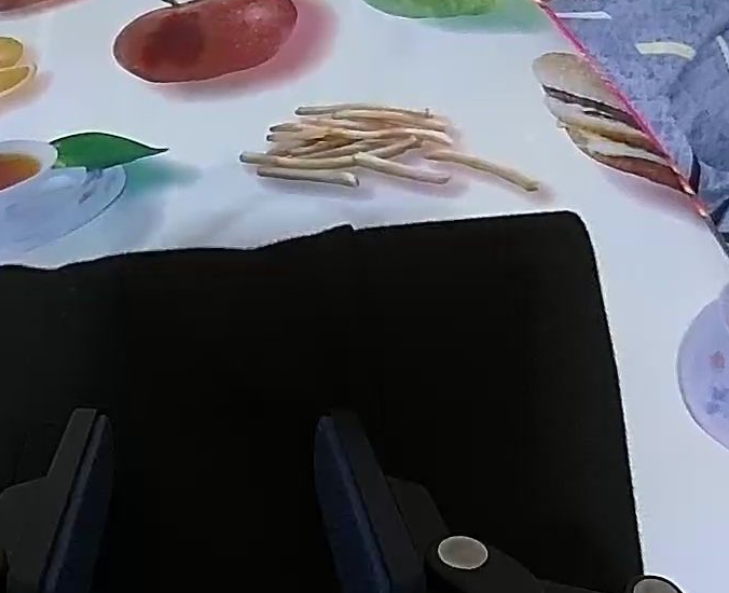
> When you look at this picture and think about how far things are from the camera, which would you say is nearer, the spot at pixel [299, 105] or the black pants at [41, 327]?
the black pants at [41, 327]
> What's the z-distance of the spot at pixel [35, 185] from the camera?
20.1 cm
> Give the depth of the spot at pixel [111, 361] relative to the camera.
14.0 cm
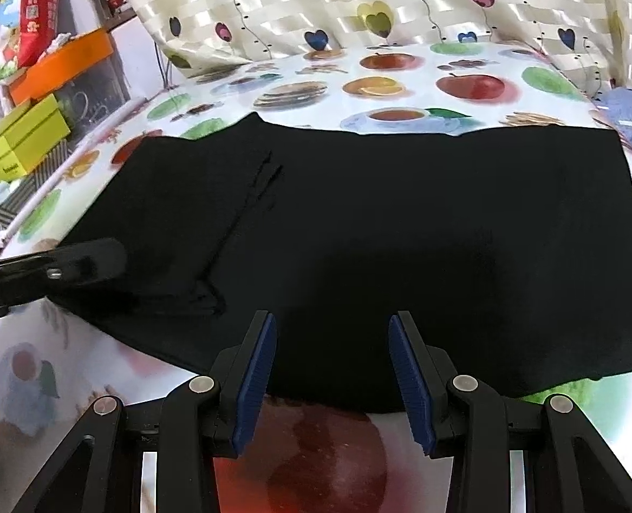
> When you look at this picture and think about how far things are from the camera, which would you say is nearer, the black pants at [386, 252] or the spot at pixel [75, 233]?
the black pants at [386, 252]
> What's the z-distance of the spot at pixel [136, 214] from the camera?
24.8 cm
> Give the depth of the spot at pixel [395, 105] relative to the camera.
30.3 cm
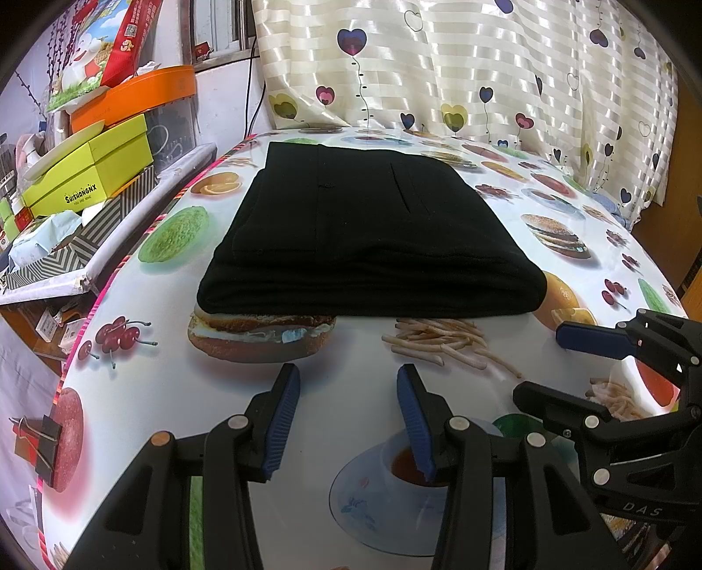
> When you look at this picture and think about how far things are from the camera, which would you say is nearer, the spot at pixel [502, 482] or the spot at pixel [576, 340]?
the spot at pixel [502, 482]
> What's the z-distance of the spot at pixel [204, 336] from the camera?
14.1 cm
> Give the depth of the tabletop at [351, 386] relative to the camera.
12.5 cm
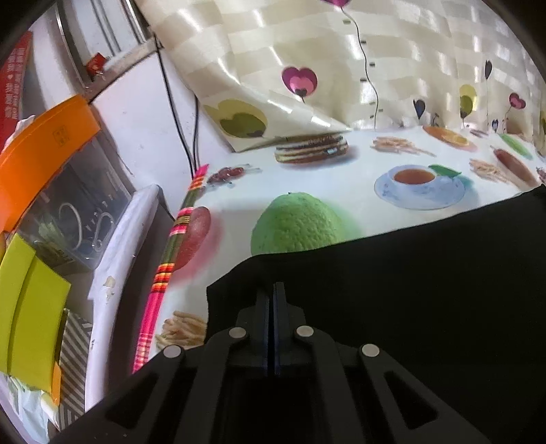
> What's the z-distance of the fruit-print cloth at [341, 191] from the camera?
18.2 cm
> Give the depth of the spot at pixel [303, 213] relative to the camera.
17.4 cm
